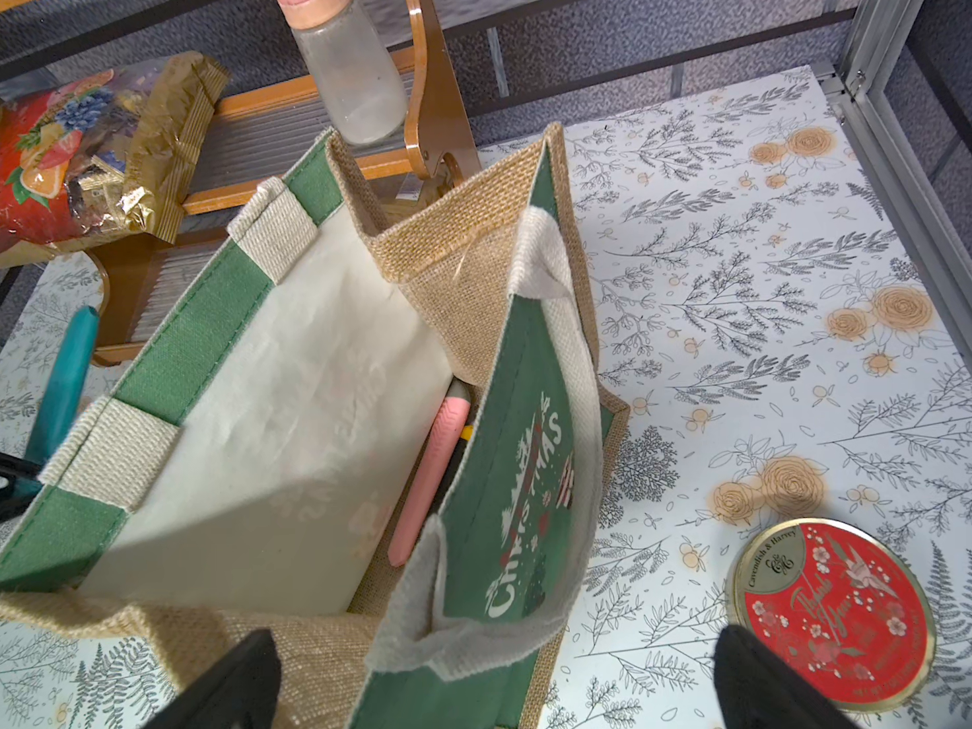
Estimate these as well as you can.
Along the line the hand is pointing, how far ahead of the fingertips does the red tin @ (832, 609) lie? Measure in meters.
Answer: around 0.122 metres
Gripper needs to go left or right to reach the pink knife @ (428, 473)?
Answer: left
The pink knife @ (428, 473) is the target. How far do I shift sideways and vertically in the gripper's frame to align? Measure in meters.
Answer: 0.057 metres left / 0.136 metres down
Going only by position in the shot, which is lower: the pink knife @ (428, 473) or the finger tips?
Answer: the finger tips
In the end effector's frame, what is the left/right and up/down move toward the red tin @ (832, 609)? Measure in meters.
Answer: 0.200 metres right / 0.133 metres down
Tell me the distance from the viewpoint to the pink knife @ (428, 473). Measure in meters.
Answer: around 0.384 metres
